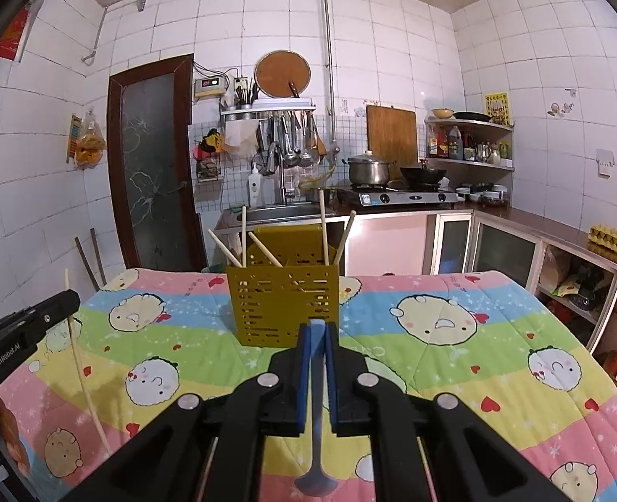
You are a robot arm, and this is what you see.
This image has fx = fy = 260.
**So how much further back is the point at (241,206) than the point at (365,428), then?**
around 155 cm

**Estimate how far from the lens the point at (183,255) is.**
around 166 cm

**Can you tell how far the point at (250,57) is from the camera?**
around 134 cm

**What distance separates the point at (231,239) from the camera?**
around 118 cm

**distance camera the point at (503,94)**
around 134 cm

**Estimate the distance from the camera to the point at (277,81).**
around 142 cm

